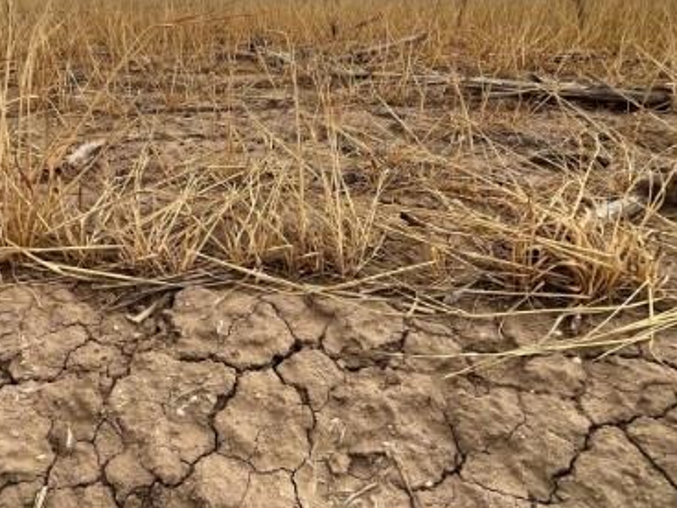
camera depth of the fallen branch seen at <574, 92>: 7.2 ft
depth of the dead grass clump seen at <582, 258>: 4.6 ft
